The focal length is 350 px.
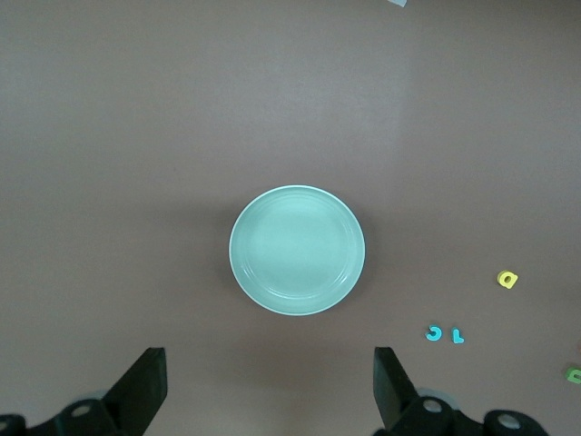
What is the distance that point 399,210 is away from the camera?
0.524 metres

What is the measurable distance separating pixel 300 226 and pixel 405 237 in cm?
16.1

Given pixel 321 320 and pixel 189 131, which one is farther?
pixel 321 320

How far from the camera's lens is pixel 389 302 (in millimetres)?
553

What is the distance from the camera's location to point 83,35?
47.9cm

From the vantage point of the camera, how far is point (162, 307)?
21.97 inches

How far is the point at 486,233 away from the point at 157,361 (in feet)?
1.719

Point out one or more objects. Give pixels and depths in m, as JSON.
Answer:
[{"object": "green plate", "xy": [298, 262], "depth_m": 0.538}]

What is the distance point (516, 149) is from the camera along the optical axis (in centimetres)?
50.5

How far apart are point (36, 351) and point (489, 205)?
75.6 cm

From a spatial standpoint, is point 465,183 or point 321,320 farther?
point 321,320

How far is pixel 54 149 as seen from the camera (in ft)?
1.672

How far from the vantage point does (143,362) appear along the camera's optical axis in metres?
0.134

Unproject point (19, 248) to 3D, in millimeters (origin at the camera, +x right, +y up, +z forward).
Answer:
(-424, -41, 540)

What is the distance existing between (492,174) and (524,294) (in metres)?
0.200

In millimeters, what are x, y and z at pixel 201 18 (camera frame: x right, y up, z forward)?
(-125, 276, 474)

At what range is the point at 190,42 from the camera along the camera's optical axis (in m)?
0.480
